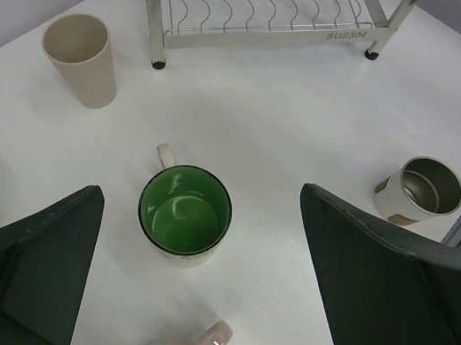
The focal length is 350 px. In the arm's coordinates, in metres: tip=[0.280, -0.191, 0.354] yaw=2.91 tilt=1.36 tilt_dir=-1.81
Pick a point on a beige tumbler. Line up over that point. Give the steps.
Beige tumbler: at (75, 42)
Spot straight below the gripper: (196, 285)
Error right in the image: about -0.177 m
Error up in the image: about 0.313 m
Image right, in the arm's axes = (cos(yaw), sin(yaw)) = (cos(2.91), sin(2.91)) = (-0.973, 0.230)
Image up, in the arm's axes = (-sin(yaw), cos(yaw)) = (-0.230, -0.973)
Move = error right * image right + error up * image up = -0.177 * (-0.973, 0.230) + 0.313 * (-0.230, -0.973) = (0.100, -0.345) m
Goal = tip + move = (0.280, -0.191) + (0.100, -0.345) = (0.380, -0.536) m
Distance to move = sqrt(0.100^2 + (-0.345)^2) = 0.359 m
Lined up before the move (within 0.02 m)? 0.359 >= 0.02, so no
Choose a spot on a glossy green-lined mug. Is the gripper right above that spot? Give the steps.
Glossy green-lined mug: at (185, 205)
Spot straight below the gripper: (196, 285)
Error right in the image: about -0.016 m
Error up in the image: about 0.102 m
Image right, in the arm's axes = (cos(yaw), sin(yaw)) = (cos(2.91), sin(2.91)) = (-0.973, 0.230)
Image up, in the arm's axes = (-sin(yaw), cos(yaw)) = (-0.230, -0.973)
Move = error right * image right + error up * image up = -0.016 * (-0.973, 0.230) + 0.102 * (-0.230, -0.973) = (-0.008, -0.103) m
Goal = tip + move = (0.280, -0.191) + (-0.008, -0.103) = (0.272, -0.294) m
Distance to move = sqrt((-0.008)^2 + (-0.103)^2) = 0.103 m
Lined up (within 0.02 m)? 0.103 >= 0.02, so no
